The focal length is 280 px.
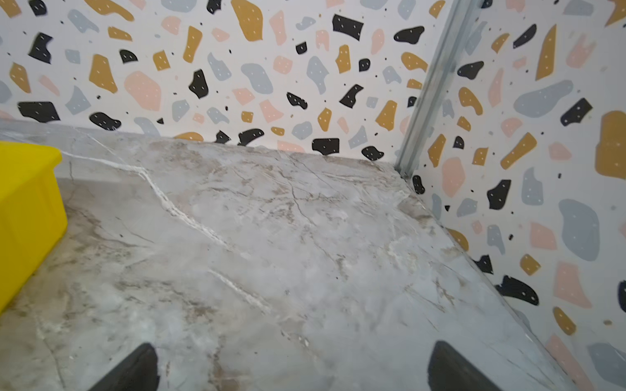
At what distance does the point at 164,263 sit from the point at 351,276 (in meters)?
0.179

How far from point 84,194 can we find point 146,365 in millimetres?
300

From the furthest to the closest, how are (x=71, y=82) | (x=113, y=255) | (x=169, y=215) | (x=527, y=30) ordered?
(x=71, y=82) → (x=527, y=30) → (x=169, y=215) → (x=113, y=255)

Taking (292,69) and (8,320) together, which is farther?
(292,69)

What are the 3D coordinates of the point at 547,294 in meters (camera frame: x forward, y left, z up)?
(0.331, -0.260, -0.104)

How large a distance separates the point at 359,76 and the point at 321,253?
1.062 feet

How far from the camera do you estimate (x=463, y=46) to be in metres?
0.477

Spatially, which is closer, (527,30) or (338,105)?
(527,30)

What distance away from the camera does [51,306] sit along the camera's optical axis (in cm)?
19.3

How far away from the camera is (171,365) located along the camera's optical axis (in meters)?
0.181

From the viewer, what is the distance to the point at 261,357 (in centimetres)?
19.9

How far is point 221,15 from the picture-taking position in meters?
0.414

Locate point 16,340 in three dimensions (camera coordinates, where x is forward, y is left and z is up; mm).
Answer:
(170, 196, -90)

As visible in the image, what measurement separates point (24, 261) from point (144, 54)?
13.41 inches

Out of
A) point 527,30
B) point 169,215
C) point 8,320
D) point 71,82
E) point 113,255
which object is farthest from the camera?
point 71,82

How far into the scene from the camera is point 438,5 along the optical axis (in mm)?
462

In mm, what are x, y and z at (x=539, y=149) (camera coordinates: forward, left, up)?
(355, -270, 51)

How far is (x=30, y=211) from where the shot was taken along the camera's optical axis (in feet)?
0.646

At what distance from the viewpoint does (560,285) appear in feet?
1.052

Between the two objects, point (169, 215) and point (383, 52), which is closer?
point (169, 215)

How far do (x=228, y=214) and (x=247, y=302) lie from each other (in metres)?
0.118

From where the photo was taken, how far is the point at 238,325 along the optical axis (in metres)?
0.214

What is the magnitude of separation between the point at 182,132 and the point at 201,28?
16.5 centimetres
